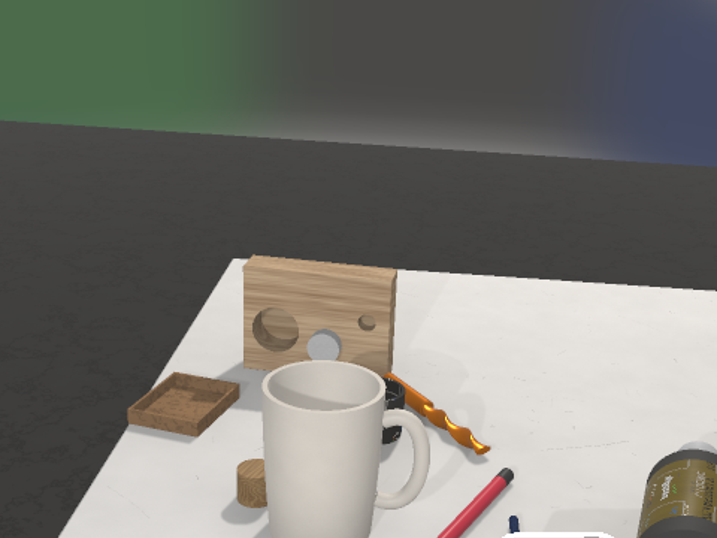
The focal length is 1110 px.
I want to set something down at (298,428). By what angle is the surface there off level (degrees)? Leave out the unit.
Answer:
89
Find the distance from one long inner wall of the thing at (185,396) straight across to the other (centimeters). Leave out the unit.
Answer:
5.1
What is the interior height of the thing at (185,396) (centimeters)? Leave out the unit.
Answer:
1.0
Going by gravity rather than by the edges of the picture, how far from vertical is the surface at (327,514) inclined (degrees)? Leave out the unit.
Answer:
4
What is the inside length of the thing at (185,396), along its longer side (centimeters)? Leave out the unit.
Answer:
6.6
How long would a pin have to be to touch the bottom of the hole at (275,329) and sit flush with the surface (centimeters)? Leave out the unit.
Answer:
2.7
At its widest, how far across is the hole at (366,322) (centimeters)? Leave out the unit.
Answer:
1.4
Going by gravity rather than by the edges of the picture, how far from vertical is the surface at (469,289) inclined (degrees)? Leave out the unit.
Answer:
90
